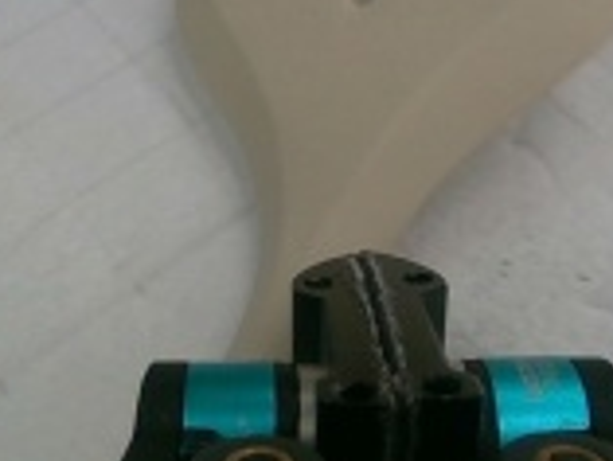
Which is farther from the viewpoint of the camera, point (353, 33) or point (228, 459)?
point (353, 33)

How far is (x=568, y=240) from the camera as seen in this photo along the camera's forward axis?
121 millimetres

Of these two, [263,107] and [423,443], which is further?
[263,107]

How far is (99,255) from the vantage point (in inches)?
4.98

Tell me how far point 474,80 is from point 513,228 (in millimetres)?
29

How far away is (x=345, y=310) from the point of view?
0.284 feet

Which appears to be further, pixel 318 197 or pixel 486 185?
pixel 486 185

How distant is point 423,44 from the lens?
105 millimetres

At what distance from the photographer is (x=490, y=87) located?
102 millimetres

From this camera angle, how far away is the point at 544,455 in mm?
68

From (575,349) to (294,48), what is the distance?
0.05m

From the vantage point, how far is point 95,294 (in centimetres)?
12.3

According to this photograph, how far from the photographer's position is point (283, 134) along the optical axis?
10.6cm

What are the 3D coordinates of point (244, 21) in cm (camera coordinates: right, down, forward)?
(-0.9, -2.9, 12.0)

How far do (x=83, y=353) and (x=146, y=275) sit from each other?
0.58 inches

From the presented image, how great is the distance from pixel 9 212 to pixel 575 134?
0.09 m

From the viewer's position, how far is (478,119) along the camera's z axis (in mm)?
103

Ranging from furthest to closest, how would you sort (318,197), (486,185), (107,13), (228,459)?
(107,13) > (486,185) > (318,197) > (228,459)

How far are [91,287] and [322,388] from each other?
59 millimetres

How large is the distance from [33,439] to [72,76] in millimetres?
66

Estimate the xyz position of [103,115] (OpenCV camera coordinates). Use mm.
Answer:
(-34, -19, 142)

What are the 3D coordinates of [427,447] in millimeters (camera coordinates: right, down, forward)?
(10, 19, 73)

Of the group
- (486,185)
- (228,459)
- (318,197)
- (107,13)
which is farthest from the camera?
(107,13)
